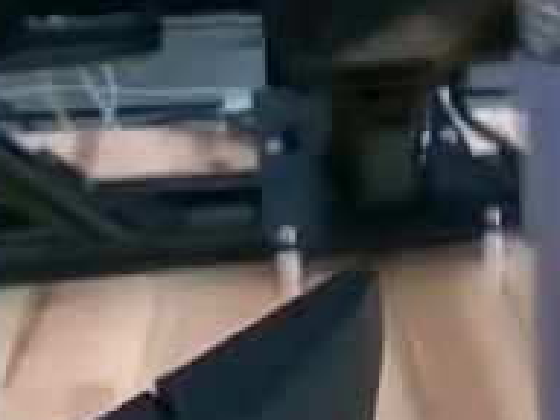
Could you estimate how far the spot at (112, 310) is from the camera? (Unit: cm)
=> 48.3 cm
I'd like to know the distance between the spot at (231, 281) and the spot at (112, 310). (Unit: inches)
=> 2.2 in
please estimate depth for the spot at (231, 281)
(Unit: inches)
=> 19.6 in
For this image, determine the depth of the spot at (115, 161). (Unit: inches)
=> 24.3 in
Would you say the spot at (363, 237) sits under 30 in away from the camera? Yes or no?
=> yes
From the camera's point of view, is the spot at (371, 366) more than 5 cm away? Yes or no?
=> yes
